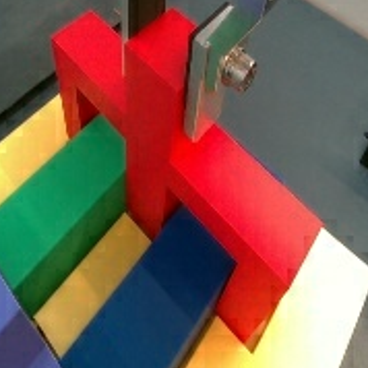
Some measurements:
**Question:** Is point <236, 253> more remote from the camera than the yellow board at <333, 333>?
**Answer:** No.

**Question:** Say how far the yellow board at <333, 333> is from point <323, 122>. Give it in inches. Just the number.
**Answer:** 7.7

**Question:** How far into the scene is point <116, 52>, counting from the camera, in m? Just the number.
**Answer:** 0.178

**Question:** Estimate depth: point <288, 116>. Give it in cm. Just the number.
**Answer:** 33.7

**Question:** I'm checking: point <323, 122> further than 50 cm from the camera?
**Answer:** No.

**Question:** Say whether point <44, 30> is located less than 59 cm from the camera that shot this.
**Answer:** Yes.

